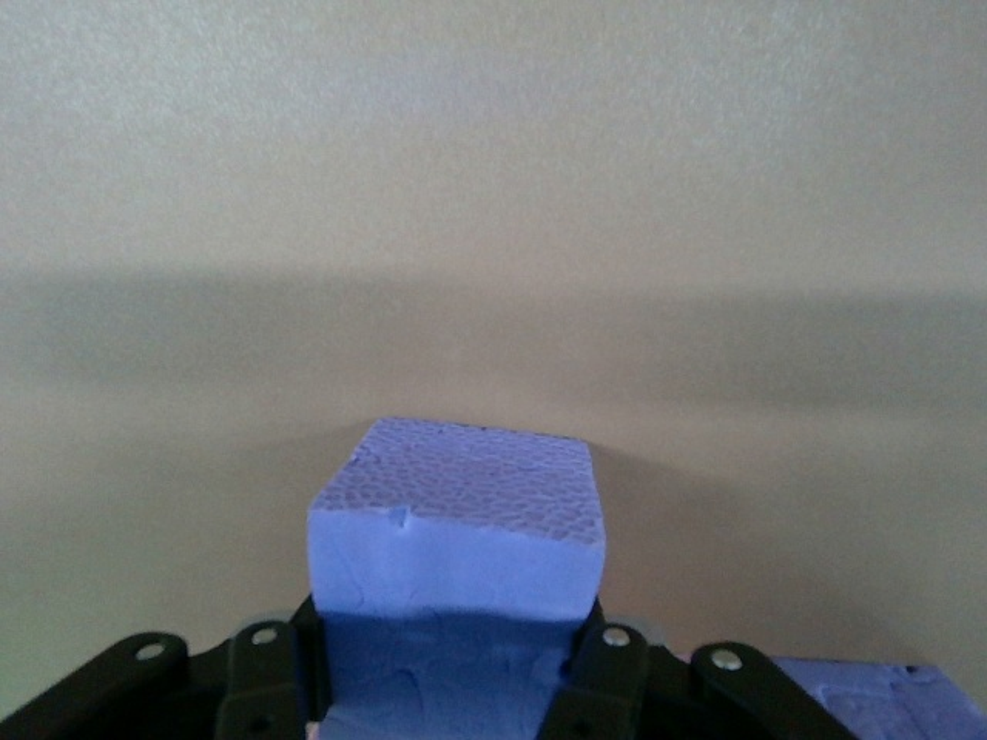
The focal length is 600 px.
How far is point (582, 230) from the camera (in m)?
0.151
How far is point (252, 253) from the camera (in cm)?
15.7
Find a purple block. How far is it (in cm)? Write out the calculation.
Pixel: (457, 535)
Opposite edges: (312, 578), (599, 578)
Apparent size = 599 - 312 = 287 px
Actual size ~ 5.6 cm
Depth = focal length * actual size / apparent size = 600 * 5.6 / 287 = 11.7 cm
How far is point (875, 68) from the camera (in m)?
0.137
